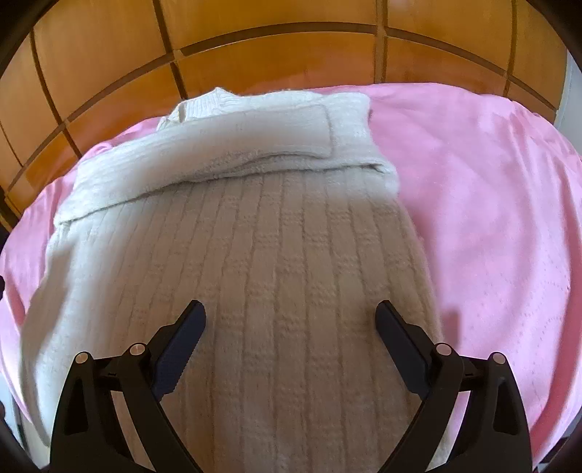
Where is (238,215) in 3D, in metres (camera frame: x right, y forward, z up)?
(-0.038, 0.159, 0.020)

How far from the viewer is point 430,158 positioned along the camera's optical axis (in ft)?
0.679

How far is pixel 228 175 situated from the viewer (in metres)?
0.178

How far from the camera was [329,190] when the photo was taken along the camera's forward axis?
0.530 feet

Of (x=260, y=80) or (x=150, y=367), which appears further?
(x=260, y=80)

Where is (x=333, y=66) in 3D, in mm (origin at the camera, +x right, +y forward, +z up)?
(85, 343, 354)

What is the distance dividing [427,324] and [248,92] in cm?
48.1

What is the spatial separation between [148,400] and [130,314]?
0.101 meters

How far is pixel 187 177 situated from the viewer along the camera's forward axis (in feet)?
0.566

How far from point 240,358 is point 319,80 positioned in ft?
1.580

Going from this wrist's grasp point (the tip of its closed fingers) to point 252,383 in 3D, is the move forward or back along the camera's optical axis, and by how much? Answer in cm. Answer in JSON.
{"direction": "back", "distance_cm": 3.6}

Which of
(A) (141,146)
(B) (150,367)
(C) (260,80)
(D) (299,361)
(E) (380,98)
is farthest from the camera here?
(C) (260,80)

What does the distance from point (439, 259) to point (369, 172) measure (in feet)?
0.285

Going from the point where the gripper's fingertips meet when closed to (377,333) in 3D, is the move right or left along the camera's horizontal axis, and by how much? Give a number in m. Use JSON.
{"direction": "right", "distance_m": 0.043}

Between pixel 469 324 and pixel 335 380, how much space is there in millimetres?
94

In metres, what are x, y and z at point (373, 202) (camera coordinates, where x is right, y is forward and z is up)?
(0.059, 0.151, 0.029)

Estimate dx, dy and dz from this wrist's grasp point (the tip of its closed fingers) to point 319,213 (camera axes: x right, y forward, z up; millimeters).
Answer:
(18, 23, 57)

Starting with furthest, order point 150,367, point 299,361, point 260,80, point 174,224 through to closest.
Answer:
1. point 260,80
2. point 174,224
3. point 299,361
4. point 150,367

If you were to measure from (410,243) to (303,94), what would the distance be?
0.239 meters

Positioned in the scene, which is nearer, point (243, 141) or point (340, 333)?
point (340, 333)

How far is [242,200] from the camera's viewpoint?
0.543ft

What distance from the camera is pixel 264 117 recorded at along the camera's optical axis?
0.202 meters

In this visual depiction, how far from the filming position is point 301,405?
3.37 inches

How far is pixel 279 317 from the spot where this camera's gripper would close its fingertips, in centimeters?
1.7

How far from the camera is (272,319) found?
11.4 cm

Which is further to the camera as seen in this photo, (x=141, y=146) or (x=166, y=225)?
(x=141, y=146)

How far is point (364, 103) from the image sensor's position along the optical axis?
0.213 metres
